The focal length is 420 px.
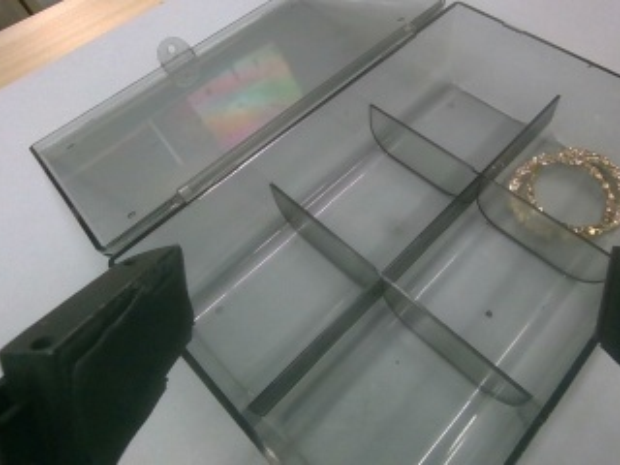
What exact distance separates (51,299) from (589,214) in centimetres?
22.8

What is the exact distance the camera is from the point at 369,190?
189mm

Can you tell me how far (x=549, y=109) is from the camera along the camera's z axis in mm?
177

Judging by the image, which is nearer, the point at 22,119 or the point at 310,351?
the point at 310,351

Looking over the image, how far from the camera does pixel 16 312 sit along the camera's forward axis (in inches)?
7.08

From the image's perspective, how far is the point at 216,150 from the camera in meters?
0.213

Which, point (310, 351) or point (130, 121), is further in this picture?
point (130, 121)

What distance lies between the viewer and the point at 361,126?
20.7cm

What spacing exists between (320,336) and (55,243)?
0.436 ft

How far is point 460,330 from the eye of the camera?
0.152 meters

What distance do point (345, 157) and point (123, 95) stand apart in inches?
5.26

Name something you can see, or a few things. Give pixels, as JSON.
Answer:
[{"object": "gold glittery bracelet", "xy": [572, 190]}]

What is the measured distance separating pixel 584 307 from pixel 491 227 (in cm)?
4.6

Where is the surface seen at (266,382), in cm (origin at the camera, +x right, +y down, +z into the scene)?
(-1.5, 5.4, 15.3)

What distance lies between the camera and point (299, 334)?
160 mm

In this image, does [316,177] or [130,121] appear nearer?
[316,177]

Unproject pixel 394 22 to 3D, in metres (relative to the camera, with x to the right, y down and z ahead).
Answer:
(0.052, -0.128, 0.251)

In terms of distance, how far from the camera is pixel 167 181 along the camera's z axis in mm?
206
